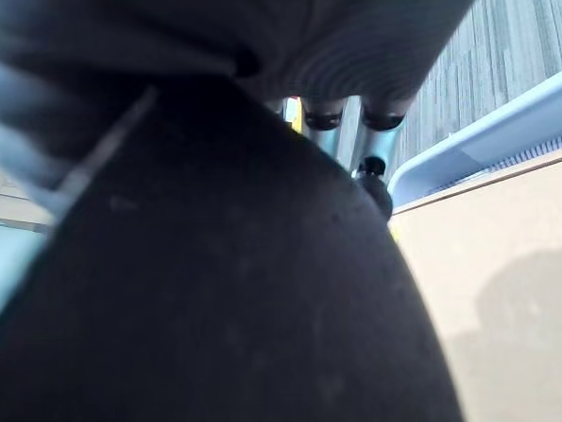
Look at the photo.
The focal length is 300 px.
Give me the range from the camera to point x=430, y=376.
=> 65 millimetres
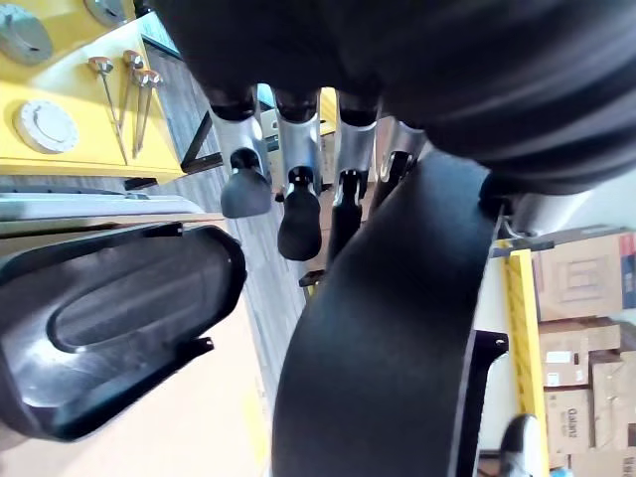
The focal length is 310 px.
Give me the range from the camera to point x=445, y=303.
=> 70 millimetres
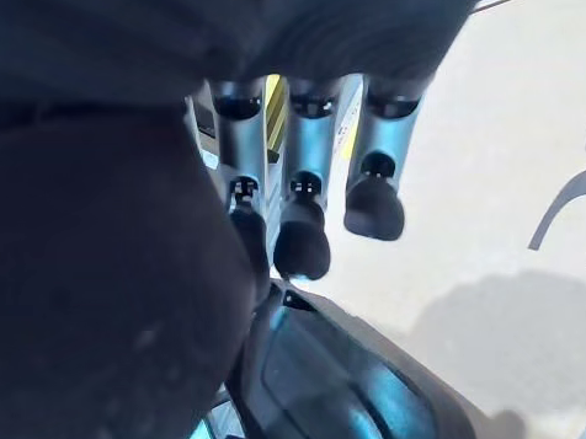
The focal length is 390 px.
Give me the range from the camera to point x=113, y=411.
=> 56 millimetres
